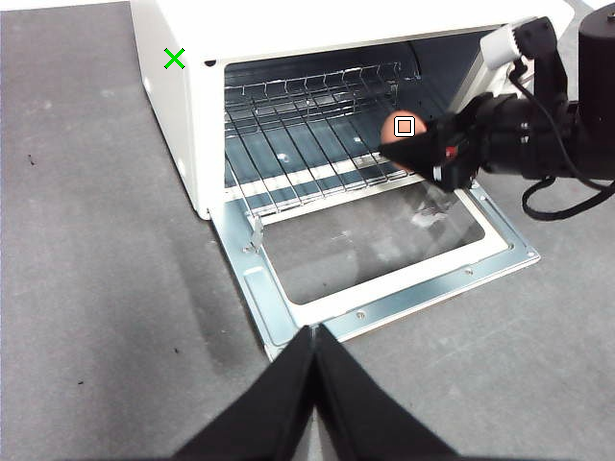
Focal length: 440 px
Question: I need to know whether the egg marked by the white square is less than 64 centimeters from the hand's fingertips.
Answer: Yes

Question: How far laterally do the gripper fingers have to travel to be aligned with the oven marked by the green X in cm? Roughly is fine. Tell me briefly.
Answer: About 10 centimeters left.

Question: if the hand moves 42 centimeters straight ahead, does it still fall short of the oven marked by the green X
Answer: No

